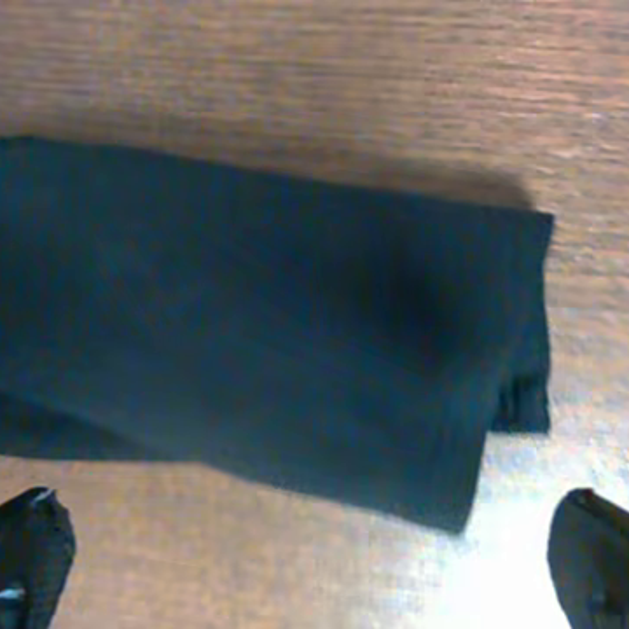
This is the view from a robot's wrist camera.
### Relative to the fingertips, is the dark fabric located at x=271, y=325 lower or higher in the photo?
Higher.

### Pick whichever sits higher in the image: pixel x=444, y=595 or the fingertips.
The fingertips.

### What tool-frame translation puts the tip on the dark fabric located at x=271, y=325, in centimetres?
Left by 0.9 centimeters, up by 1.1 centimeters, forward by 5.2 centimeters.

